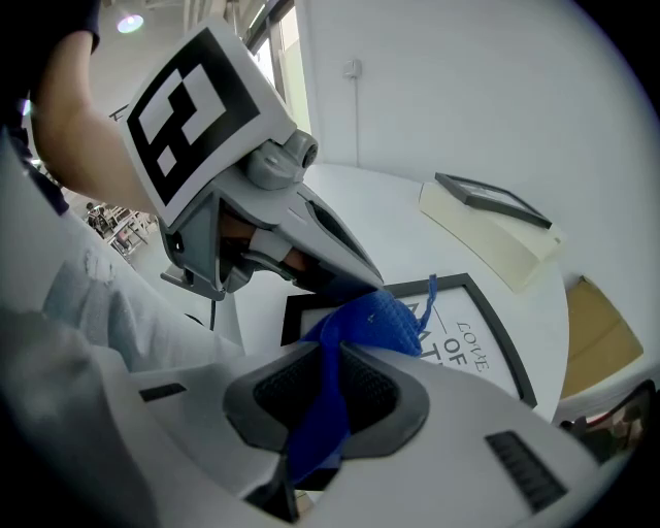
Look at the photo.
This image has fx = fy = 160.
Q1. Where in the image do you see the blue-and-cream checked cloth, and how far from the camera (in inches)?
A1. not in this picture

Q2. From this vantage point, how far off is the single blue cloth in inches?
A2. ~3.8 in

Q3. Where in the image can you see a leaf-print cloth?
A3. no leaf-print cloth in this image

